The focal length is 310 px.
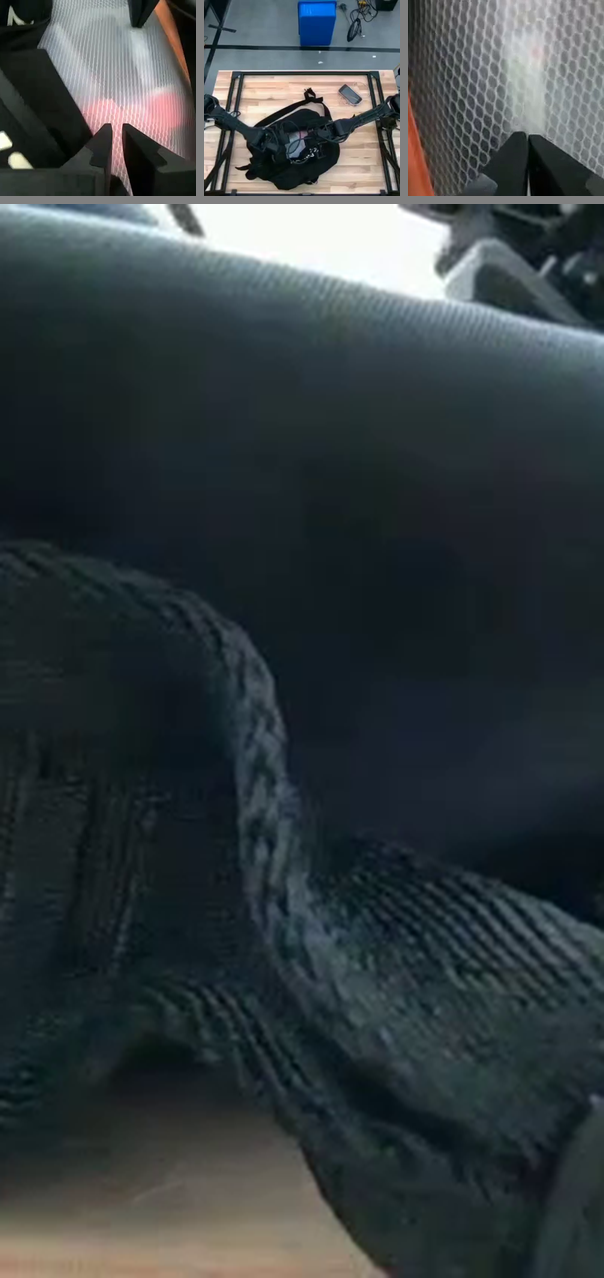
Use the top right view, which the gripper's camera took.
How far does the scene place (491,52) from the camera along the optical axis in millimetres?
117

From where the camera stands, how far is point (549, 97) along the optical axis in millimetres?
122

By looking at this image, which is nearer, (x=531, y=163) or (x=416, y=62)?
(x=531, y=163)

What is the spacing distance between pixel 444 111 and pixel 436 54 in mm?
22

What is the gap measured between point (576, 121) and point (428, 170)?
6.2cm

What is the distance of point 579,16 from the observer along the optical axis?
0.393 ft

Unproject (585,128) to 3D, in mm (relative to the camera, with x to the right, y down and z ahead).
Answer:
(32, 12, 126)

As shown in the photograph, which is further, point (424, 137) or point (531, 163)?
point (424, 137)

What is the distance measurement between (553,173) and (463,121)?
2.15 inches

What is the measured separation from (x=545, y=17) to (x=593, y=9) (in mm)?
19

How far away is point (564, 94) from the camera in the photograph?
0.123 m

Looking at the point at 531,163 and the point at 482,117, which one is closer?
the point at 531,163

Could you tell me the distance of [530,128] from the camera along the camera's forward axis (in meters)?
0.122

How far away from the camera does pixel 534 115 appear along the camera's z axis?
12.2 centimetres

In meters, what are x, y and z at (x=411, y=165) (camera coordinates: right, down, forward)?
(-0.037, 0.026, 0.121)

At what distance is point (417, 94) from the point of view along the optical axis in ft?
0.406

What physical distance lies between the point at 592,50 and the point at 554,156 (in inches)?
2.14

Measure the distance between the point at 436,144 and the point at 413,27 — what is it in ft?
0.153

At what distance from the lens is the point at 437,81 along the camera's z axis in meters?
0.122

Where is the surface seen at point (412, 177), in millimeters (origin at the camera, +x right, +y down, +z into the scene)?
(-37, 31, 121)

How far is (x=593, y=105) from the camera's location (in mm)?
125
